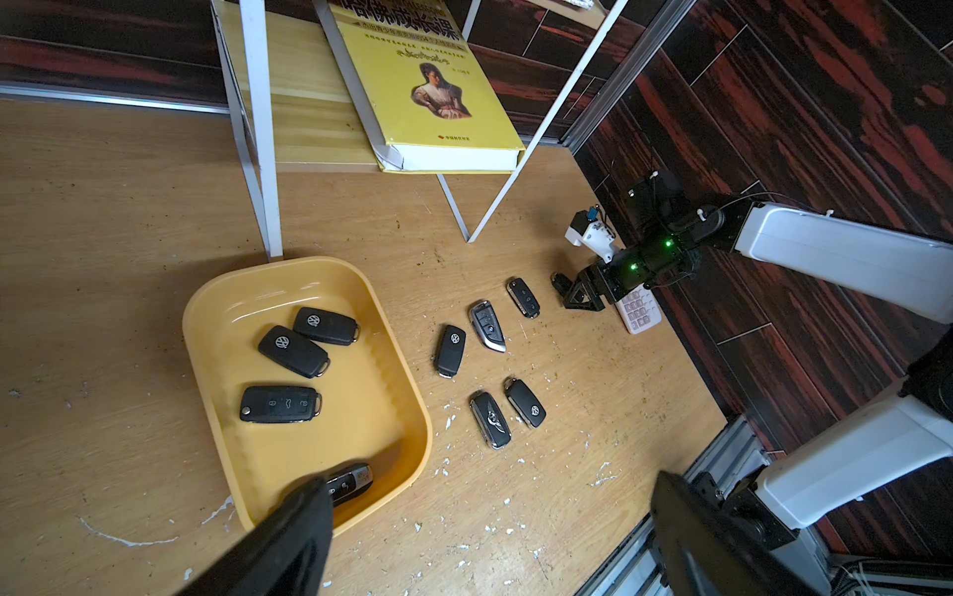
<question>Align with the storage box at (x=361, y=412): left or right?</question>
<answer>left</answer>
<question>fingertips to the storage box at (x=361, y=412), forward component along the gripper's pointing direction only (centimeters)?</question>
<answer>22.3 cm</answer>
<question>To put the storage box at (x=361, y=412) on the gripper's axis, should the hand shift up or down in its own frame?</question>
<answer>down</answer>
